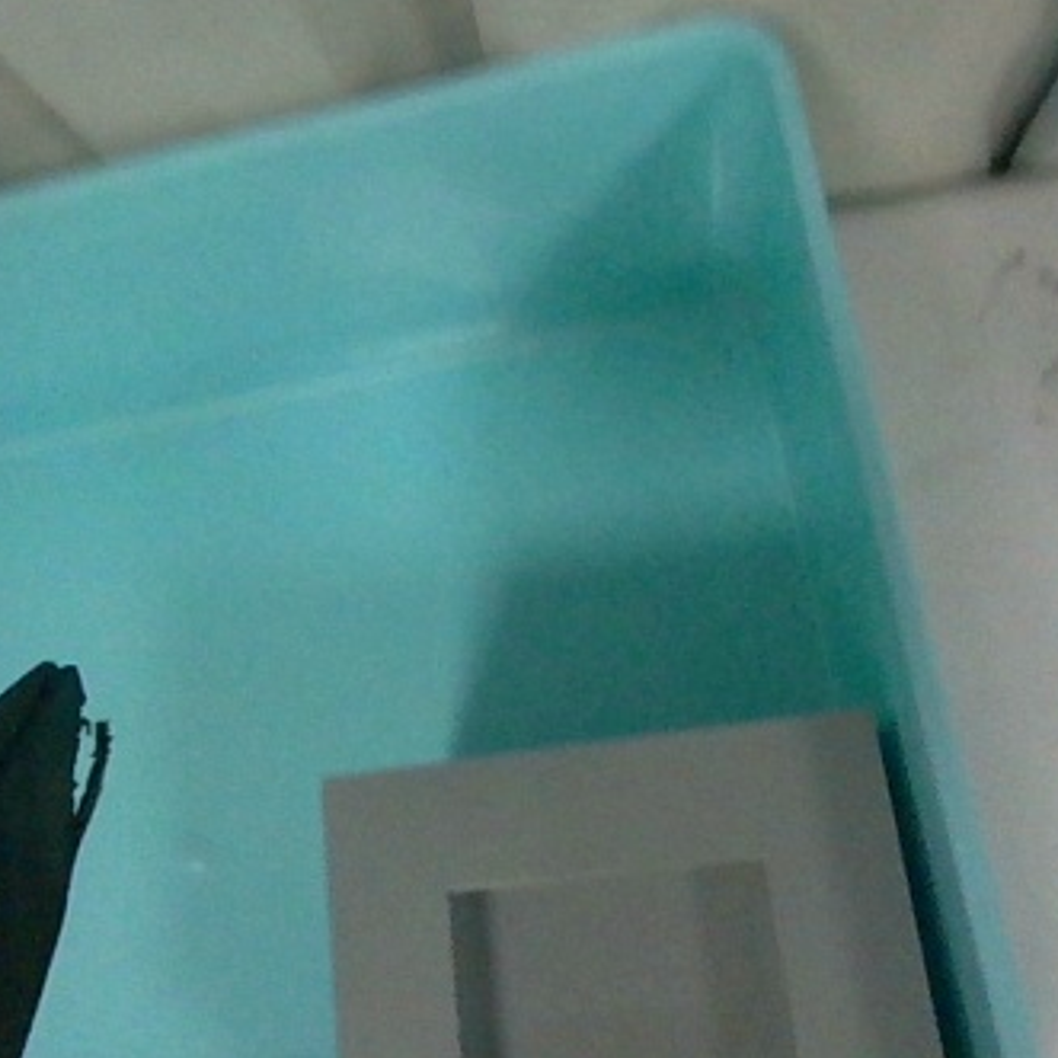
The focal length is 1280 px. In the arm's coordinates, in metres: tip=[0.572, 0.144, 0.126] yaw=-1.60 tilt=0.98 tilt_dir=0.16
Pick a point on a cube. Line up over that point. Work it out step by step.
Cube: pixel (618, 947)
Going straight down, the gripper lands at: (678, 820)
Error right in the picture ≈ -0.011 m
Error up in the picture ≈ -0.017 m
Picture right, in the arm's axes = (cos(yaw), sin(yaw)) = (cos(-1.60), sin(-1.60)) = (-0.029, -1.000)
Picture up, in the arm's axes = (-sin(yaw), cos(yaw)) = (1.000, -0.029)
Move = error right × picture right + error up × picture up = -0.011 × (-0.029, -1.000) + (-0.017) × (1.000, -0.029) = (-0.017, 0.011) m
Goal = tip + move = (0.572, 0.144) + (-0.017, 0.011) = (0.555, 0.155) m
Length of the move = √((-0.017)² + 0.011²) = 0.02025 m
Lined up already (within 0.02 m)? 0.02025 ≥ 0.02, so no
